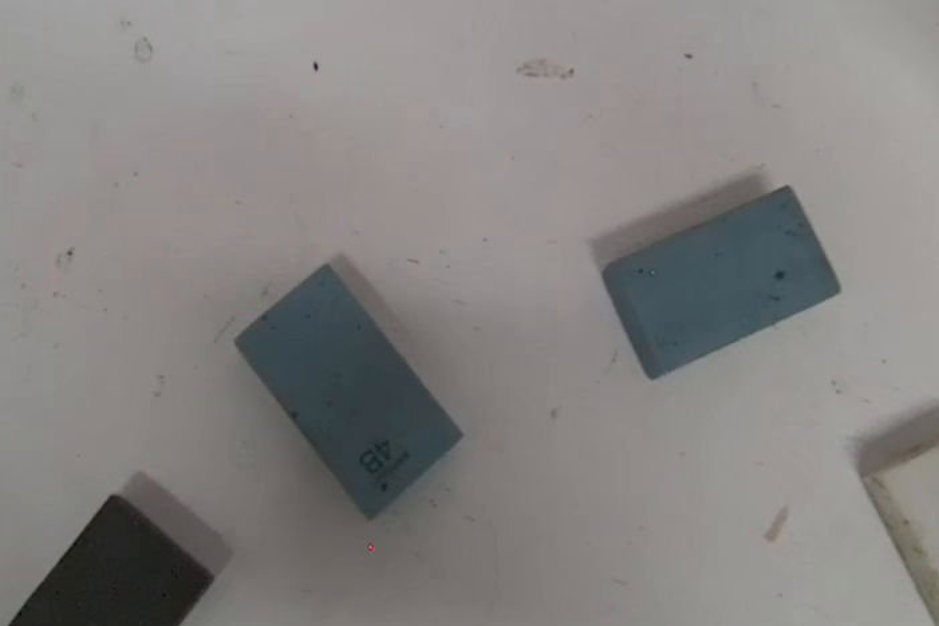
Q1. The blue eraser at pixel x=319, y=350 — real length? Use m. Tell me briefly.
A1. At full length, the blue eraser at pixel x=319, y=350 measures close to 0.043 meters.

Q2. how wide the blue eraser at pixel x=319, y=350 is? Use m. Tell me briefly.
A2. The blue eraser at pixel x=319, y=350 is approximately 0.024 meters in width.

